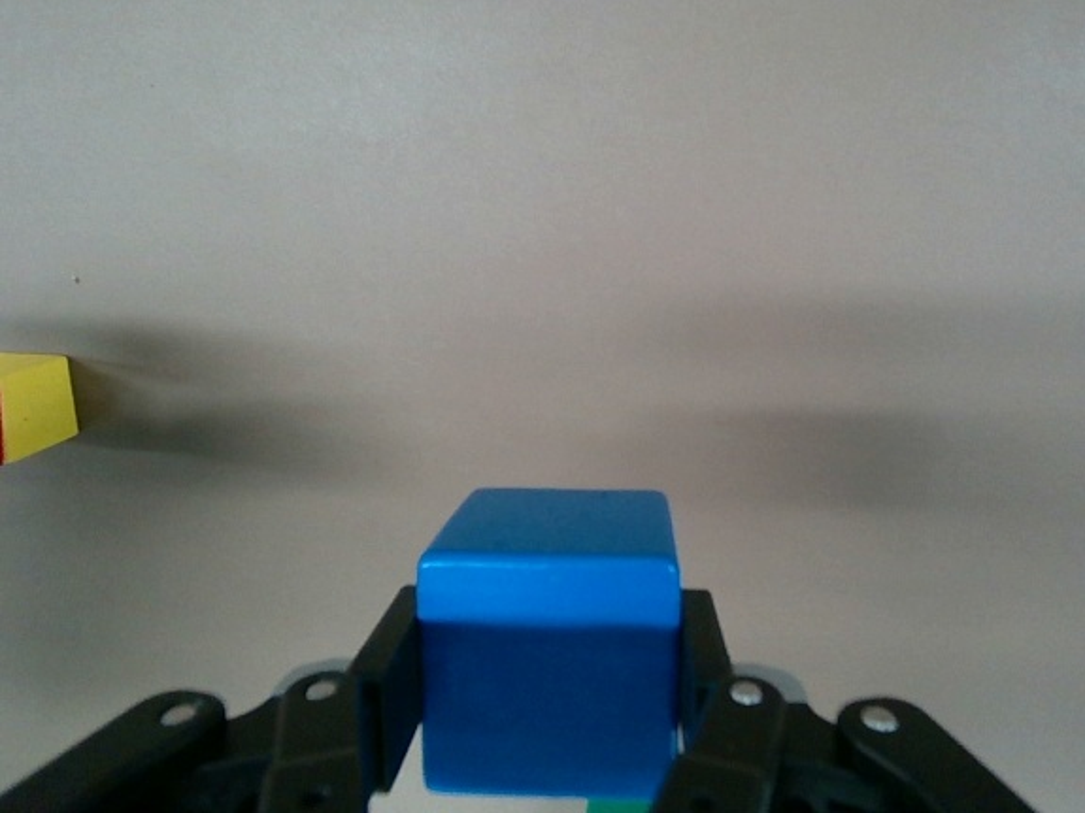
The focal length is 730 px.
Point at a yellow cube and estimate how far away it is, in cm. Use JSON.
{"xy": [33, 402], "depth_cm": 40.8}
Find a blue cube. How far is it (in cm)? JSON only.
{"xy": [546, 661], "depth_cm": 13.7}
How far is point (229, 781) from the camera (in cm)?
10.1
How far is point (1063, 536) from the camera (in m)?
0.419
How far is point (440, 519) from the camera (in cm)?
44.1
